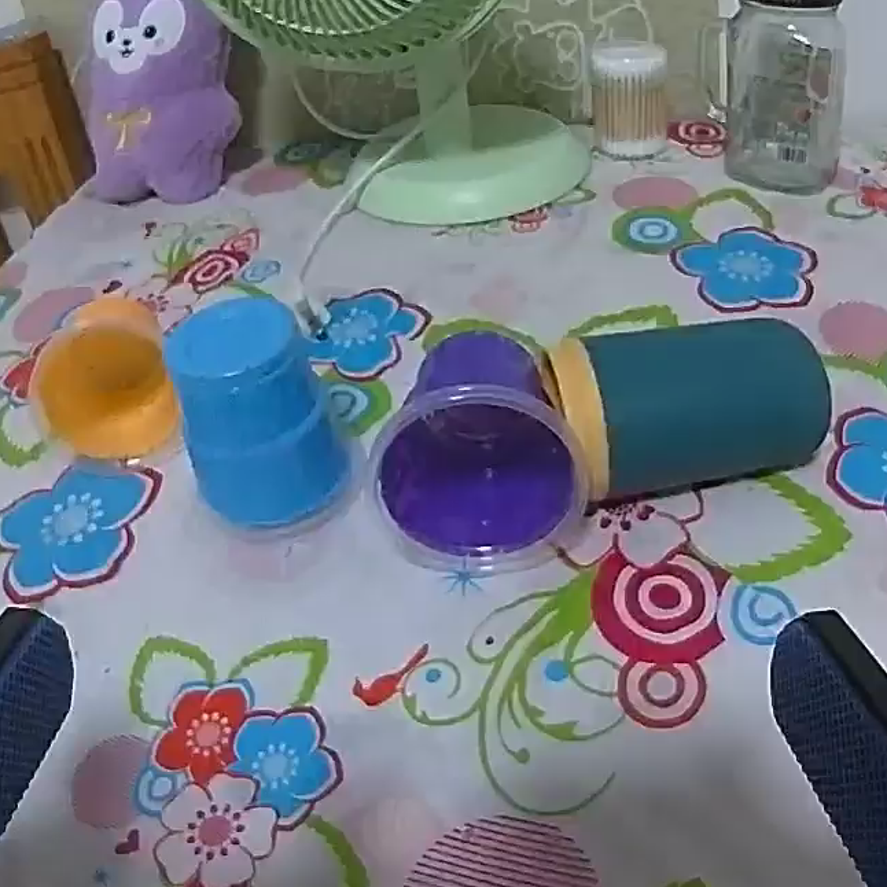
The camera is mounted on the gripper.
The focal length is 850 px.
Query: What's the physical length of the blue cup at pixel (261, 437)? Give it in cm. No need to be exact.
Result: Somewhere around 9 centimeters.
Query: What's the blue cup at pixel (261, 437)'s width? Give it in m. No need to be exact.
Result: Maybe 0.06 meters.
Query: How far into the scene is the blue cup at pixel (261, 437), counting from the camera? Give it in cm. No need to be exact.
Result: Approximately 32 centimeters.
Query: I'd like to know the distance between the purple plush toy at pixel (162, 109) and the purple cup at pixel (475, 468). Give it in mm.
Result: Looks like 429 millimeters.
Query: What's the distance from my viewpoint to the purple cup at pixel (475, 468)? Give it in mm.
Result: It's 324 millimeters away.
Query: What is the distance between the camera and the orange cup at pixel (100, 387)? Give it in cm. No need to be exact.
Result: The orange cup at pixel (100, 387) sits about 42 centimeters away.
